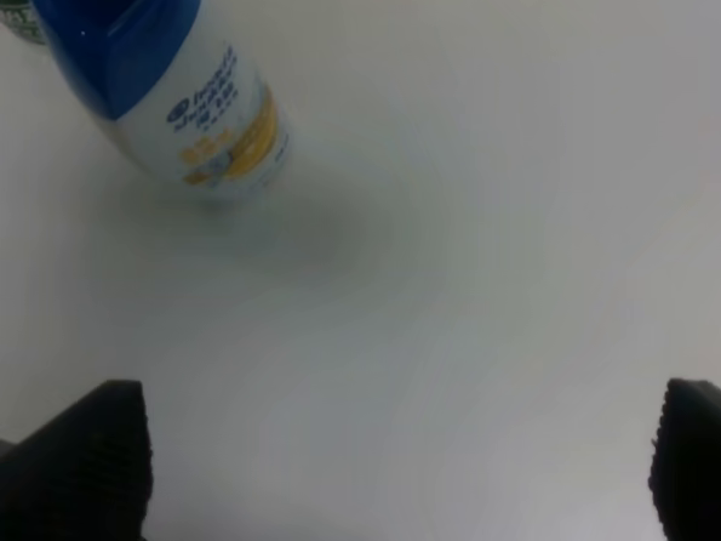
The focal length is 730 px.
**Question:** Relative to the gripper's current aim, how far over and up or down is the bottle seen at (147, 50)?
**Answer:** You'd go 67 millimetres to the left and 49 millimetres up.

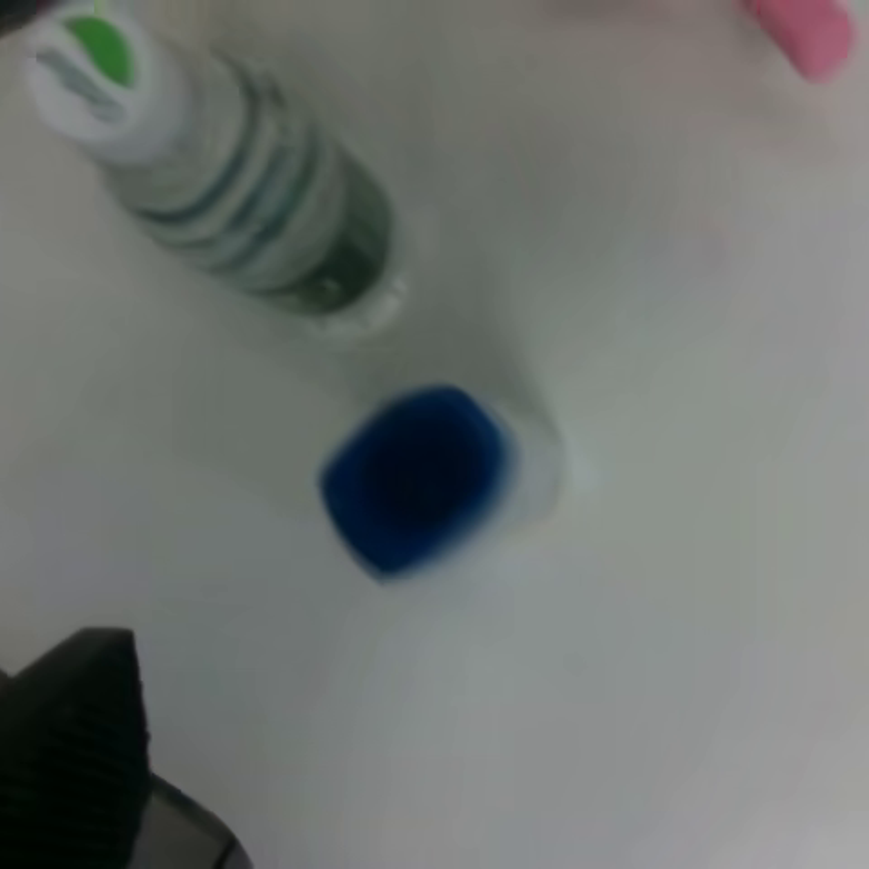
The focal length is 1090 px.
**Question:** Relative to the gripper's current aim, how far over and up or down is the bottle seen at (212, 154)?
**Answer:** You'd go 75 millimetres to the left and 35 millimetres up.

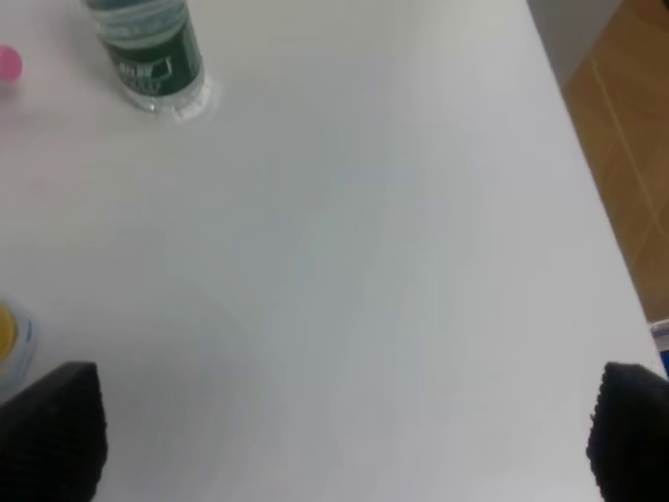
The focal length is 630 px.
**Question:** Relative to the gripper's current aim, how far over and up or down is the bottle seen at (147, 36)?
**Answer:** You'd go 117 millimetres to the left and 49 millimetres up.

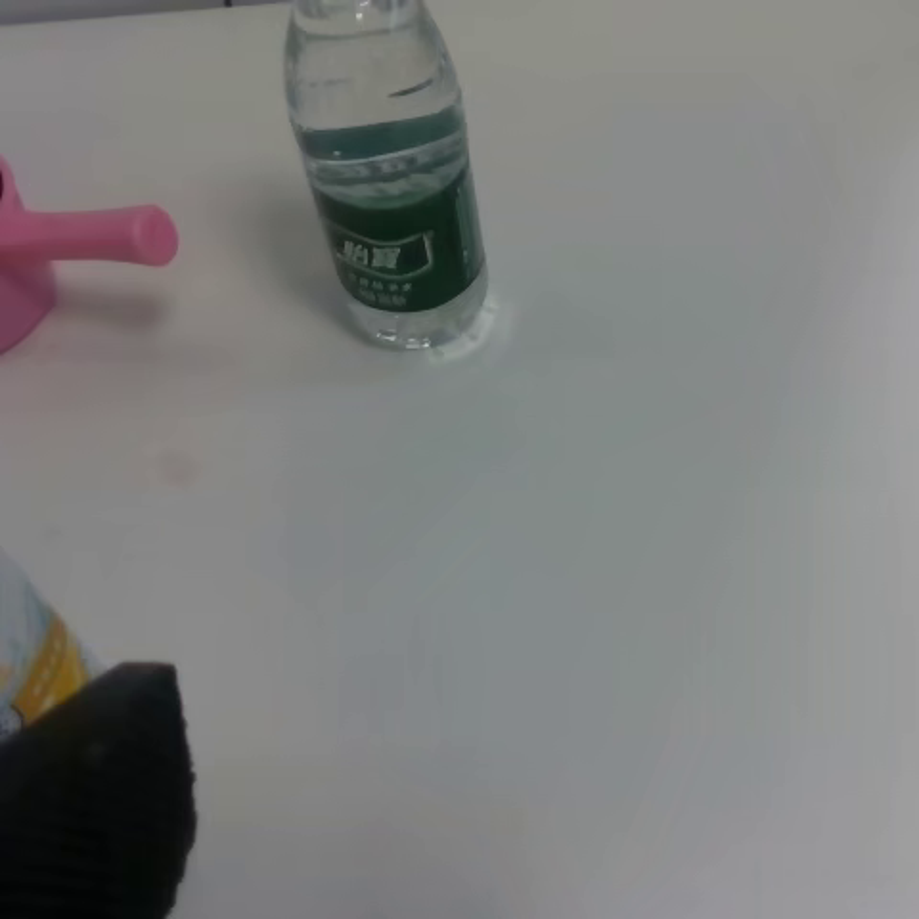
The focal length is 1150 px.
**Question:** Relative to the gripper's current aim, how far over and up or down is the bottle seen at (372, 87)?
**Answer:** You'd go 83 millimetres to the left and 43 millimetres up.

